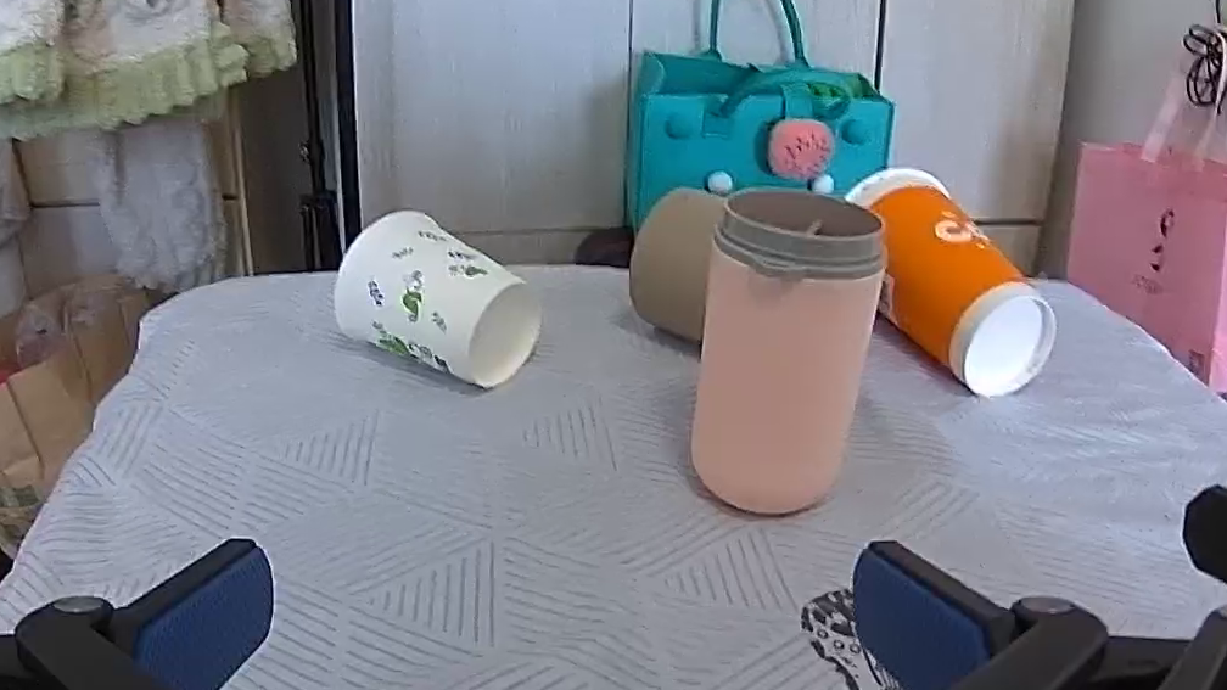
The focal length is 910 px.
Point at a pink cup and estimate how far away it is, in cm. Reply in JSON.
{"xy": [780, 370], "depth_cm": 30.8}
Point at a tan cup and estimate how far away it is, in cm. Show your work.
Position in the image: (667, 279)
Endpoints: (659, 330), (685, 189)
Apparent size = √((685 − 659)² + (330 − 189)²) = 143 px
Actual size ≈ 7.4 cm
Distance = focal length × actual size / apparent size = 910 × 7.4 / 143 = 47.1 cm
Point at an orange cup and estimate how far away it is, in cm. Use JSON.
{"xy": [957, 297], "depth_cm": 42.4}
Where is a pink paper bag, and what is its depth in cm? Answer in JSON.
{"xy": [1164, 254], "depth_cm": 92.5}
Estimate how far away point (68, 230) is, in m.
1.217
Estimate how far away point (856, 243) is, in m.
0.289
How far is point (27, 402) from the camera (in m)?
0.921
